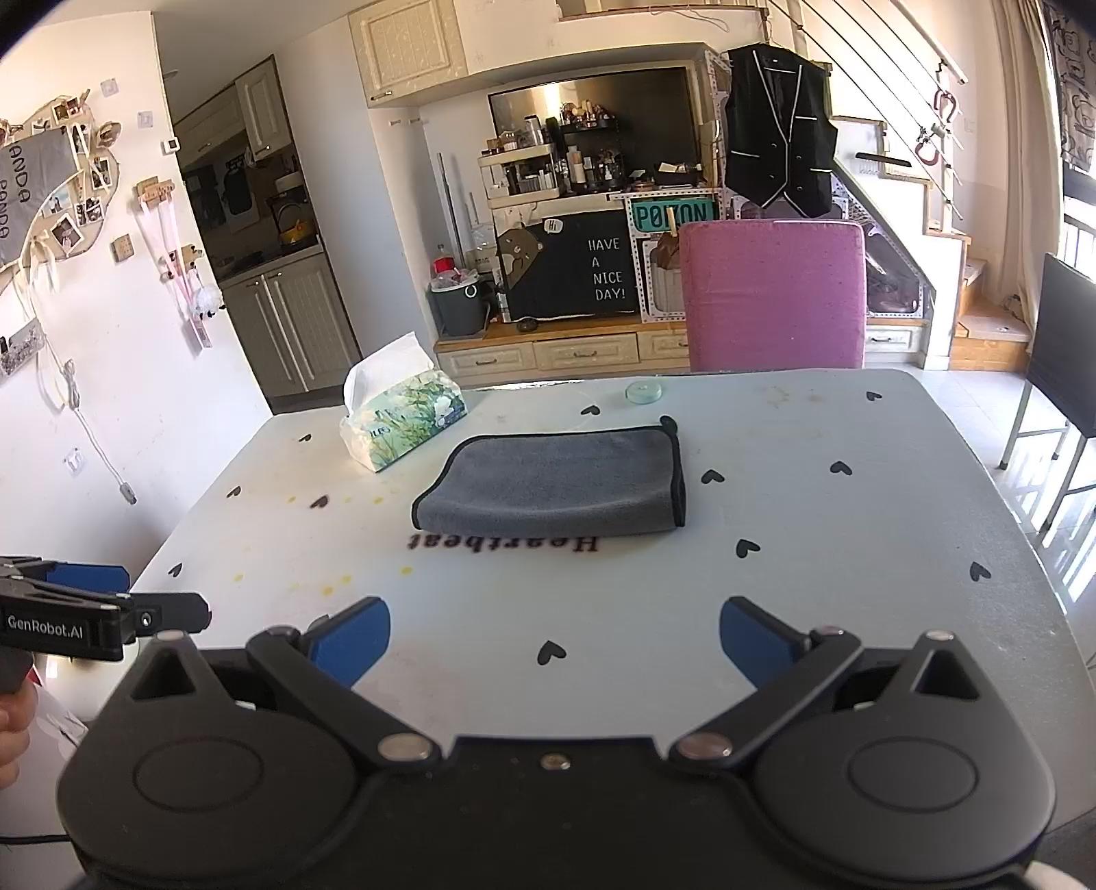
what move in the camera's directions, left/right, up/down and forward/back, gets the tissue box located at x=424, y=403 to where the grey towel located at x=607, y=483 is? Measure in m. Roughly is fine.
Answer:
Right by 0.24 m, then down by 0.11 m, then back by 0.14 m
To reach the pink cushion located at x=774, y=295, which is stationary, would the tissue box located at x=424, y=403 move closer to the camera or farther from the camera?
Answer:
Farther
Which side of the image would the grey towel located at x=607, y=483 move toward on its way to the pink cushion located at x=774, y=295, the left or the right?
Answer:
Right
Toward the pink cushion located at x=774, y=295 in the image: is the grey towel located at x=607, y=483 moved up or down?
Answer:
Up
